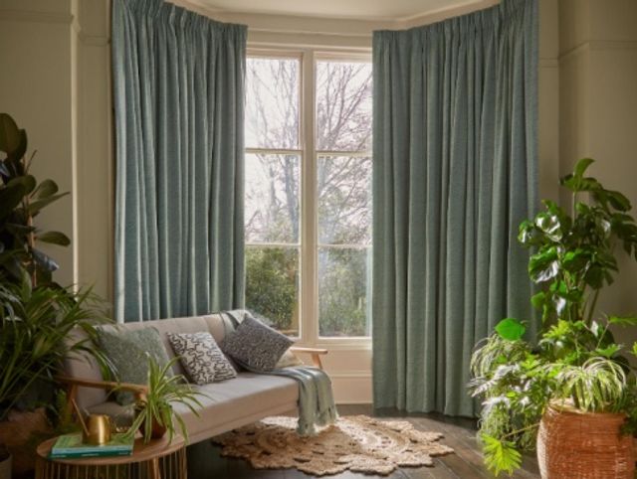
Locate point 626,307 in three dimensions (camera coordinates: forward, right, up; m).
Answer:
(4.45, 1.87, -0.41)

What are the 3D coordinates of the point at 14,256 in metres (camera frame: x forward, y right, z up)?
(3.49, -1.45, -0.08)

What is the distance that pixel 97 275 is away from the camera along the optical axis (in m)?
4.56

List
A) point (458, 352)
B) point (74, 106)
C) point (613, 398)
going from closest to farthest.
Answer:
point (613, 398), point (74, 106), point (458, 352)

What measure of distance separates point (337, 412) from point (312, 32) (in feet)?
9.16

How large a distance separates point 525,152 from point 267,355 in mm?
2142

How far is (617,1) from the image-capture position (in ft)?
14.7

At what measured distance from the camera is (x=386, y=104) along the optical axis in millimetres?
5352

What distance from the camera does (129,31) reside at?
4684 millimetres

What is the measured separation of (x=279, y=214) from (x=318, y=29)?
4.65 feet

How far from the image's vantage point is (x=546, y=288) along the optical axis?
480cm

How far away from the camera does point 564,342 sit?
13.0ft

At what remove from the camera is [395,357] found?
17.6ft

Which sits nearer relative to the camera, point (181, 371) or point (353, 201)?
point (181, 371)

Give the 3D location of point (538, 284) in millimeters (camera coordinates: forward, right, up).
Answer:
(4801, 1444, -297)

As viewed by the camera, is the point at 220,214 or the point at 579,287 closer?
the point at 579,287

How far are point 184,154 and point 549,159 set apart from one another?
2447 millimetres

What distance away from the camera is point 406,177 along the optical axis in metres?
5.37

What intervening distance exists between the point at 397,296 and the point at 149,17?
2571 millimetres

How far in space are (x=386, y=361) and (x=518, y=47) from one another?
2.37m

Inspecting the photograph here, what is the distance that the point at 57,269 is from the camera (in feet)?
13.2

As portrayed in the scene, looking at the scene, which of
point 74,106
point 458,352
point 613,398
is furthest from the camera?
point 458,352

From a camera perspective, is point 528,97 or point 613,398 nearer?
point 613,398
